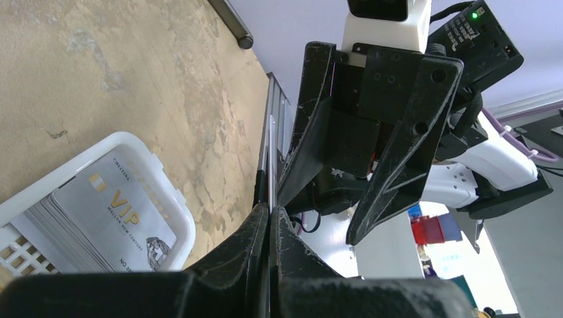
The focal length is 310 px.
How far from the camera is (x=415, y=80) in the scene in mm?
189

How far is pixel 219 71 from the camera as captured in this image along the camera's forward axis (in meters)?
0.47

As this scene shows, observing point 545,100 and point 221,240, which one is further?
point 545,100

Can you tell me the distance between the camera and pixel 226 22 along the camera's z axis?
1.746ft

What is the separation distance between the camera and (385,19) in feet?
0.69

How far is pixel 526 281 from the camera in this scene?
2220 millimetres

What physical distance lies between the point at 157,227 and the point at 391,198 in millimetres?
173

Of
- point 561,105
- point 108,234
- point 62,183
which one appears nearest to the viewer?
point 62,183

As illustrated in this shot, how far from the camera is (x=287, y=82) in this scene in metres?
0.70

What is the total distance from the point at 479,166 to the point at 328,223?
16.74 inches

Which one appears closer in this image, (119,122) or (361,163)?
(361,163)

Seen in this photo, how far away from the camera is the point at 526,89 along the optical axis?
0.68m

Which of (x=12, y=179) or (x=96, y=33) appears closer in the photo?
(x=12, y=179)

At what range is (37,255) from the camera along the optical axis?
0.591ft

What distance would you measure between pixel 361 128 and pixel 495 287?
2791 millimetres

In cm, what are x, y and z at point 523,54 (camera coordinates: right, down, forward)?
(49.1, -21.3, 61.0)

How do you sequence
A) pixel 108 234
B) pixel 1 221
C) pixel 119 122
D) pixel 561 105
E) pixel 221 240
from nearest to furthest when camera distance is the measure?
pixel 1 221
pixel 108 234
pixel 119 122
pixel 221 240
pixel 561 105

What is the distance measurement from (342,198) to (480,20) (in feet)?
0.87

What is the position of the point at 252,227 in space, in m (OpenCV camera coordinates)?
(-0.010, 0.024, 0.110)

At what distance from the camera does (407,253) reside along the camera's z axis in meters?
2.48

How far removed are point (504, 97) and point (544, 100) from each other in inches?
3.43

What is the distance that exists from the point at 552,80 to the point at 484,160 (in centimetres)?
46.2

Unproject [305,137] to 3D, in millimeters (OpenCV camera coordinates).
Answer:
(16, -14, 211)
